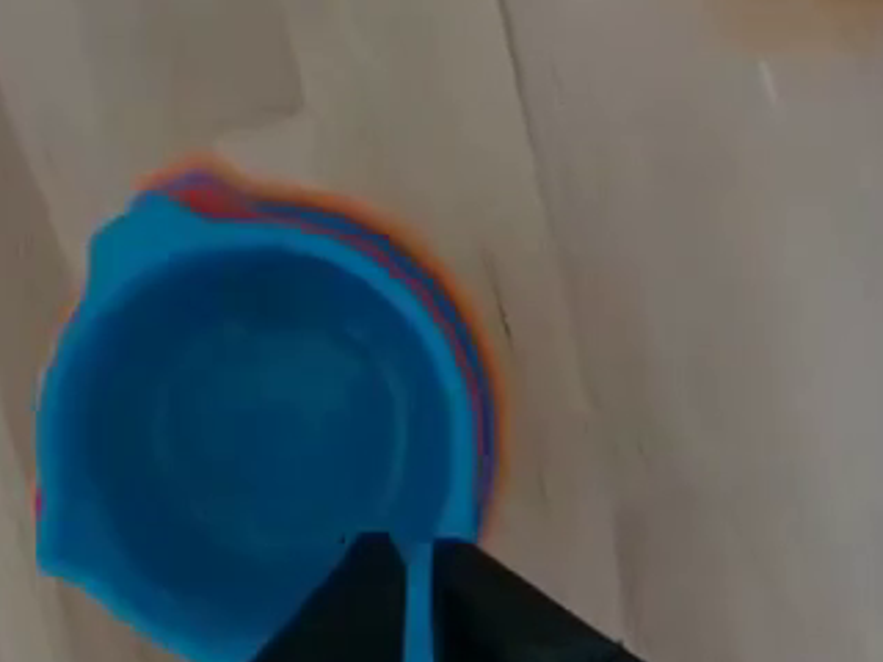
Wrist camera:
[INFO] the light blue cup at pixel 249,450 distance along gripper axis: 5.3 cm
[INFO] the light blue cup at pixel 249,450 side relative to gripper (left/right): left
